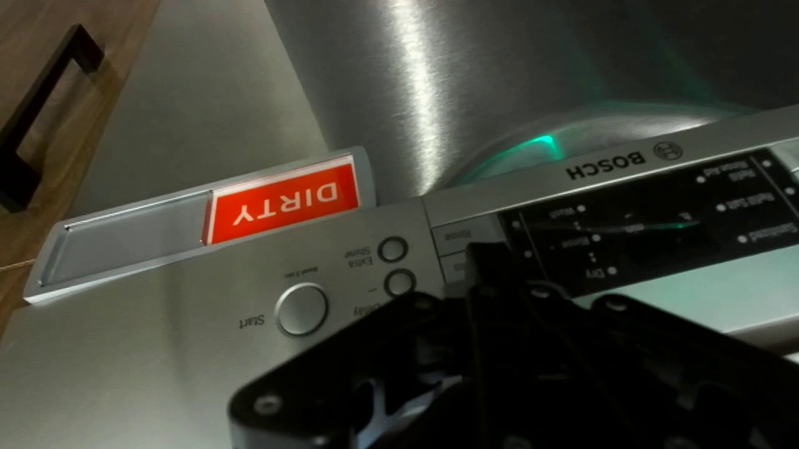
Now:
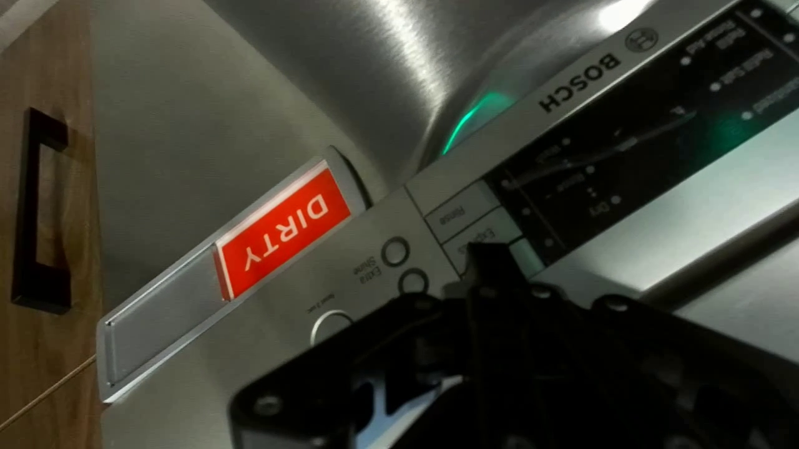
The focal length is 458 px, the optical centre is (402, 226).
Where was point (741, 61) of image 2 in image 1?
[747, 195]
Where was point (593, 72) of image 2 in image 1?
[620, 161]
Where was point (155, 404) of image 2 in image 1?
[81, 318]
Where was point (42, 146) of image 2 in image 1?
[73, 61]
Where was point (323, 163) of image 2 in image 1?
[349, 158]
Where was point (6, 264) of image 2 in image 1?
out of view
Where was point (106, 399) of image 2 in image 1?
[28, 297]
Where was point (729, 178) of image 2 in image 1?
[716, 284]
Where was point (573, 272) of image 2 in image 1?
hidden
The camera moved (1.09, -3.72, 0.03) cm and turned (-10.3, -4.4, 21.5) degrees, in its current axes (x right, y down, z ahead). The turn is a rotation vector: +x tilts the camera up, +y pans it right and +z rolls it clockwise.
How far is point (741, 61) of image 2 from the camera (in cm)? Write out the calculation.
Match in image 1: (747, 195)
Lens distortion: small
Corrected for the turn = (747, 195) rotated by (10.3, 4.4, -21.5) degrees = (770, -42)
Disparity in y = -42 − 61 = -103 px
Pixels from centre = -42 − 226 = -268 px
Depth = (focal length × move down − pixels from centre × move ahead) ÷ disparity = (458 × (-3.72) − (-268) × 0.03) ÷ (-103) = (-1703.76 − (-8.04)) ÷ (-103) = -1695.72 ÷ (-103) = 16.5 cm
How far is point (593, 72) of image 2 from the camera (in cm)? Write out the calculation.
Match in image 1: (620, 161)
Lens distortion: small
Corrected for the turn = (620, 161) rotated by (10.3, 4.4, -21.5) degrees = (619, -21)
Disparity in y = -21 − 72 = -93 px
Pixels from centre = -21 − 226 = -247 px
Depth = (focal length × move down − pixels from centre × move ahead) ÷ disparity = (458 × (-3.72) − (-247) × 0.03) ÷ (-93) = (-1703.76 − (-7.41)) ÷ (-93) = -1696.35 ÷ (-93) = 18.2 cm
